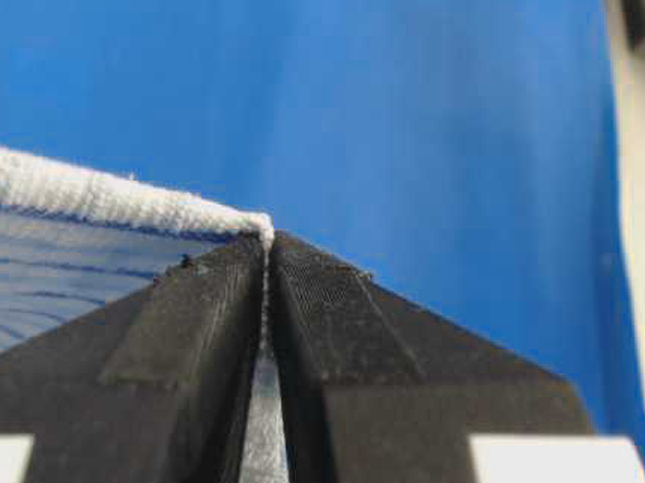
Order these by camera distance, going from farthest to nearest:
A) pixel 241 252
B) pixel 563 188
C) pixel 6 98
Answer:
pixel 563 188 > pixel 6 98 > pixel 241 252

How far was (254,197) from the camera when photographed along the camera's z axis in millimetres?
368

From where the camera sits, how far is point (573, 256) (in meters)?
0.44

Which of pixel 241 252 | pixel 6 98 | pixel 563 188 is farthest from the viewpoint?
pixel 563 188

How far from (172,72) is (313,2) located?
0.273 feet

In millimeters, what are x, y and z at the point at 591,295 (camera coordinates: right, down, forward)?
(119, 24, 435)

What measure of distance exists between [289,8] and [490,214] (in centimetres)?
12.6

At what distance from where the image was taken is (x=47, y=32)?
35.2cm

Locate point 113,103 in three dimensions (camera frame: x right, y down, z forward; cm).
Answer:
(-7.8, -5.2, 35.4)

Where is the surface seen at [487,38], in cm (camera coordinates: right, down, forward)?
(8.0, -9.8, 46.6)

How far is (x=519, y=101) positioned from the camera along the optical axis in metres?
0.46

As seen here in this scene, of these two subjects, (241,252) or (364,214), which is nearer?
(241,252)

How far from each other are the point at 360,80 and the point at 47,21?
13.7cm

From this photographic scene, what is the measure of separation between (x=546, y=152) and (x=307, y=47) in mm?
127

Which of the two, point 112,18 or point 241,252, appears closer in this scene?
point 241,252

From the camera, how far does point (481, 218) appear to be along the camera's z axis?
0.42 meters

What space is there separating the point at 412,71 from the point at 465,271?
0.316 ft

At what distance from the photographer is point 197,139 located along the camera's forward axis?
14.43 inches

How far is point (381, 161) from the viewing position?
407 mm

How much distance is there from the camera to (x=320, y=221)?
0.38 metres

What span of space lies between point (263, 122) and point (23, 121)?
0.319ft

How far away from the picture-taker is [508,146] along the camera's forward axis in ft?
1.46
